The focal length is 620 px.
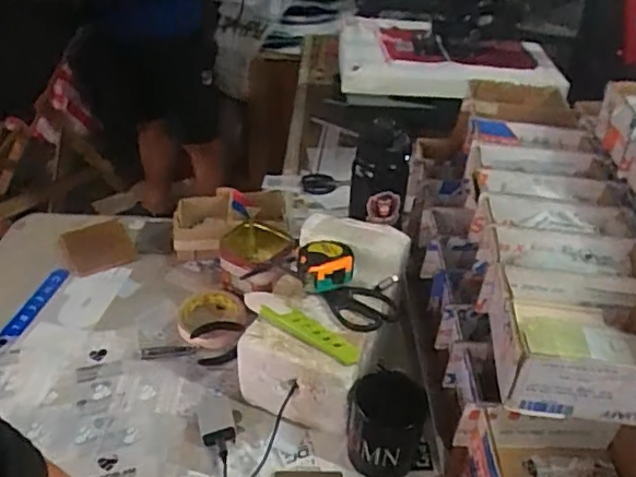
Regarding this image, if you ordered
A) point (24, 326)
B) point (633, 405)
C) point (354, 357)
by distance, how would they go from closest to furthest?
point (633, 405) < point (354, 357) < point (24, 326)

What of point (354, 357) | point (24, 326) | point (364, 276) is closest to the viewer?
point (354, 357)

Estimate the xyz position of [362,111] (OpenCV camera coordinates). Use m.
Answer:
(0.103, -0.296, 1.445)

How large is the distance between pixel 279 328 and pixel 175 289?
266 mm

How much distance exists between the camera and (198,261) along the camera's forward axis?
0.997 m

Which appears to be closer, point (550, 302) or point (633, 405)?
point (633, 405)

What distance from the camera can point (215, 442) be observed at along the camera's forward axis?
0.727 m

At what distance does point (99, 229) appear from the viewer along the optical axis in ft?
3.528

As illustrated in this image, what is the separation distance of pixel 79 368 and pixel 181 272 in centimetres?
22.2

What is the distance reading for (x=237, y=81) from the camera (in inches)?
92.55

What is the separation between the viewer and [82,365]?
0.836 metres

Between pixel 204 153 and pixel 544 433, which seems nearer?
pixel 544 433

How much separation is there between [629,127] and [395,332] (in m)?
0.411

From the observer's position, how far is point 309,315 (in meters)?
0.762

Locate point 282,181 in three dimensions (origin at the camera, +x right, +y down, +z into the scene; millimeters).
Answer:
(-76, -122, 1332)

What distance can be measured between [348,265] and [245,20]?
1.917 metres

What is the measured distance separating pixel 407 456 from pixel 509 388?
0.627ft

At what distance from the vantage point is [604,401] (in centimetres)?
56.9

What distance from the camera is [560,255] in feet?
2.272

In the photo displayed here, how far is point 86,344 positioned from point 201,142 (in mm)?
1306

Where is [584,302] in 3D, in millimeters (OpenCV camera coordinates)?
(286, 69, 665)

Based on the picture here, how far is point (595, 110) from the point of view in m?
0.915

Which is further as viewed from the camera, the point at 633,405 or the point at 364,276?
the point at 364,276
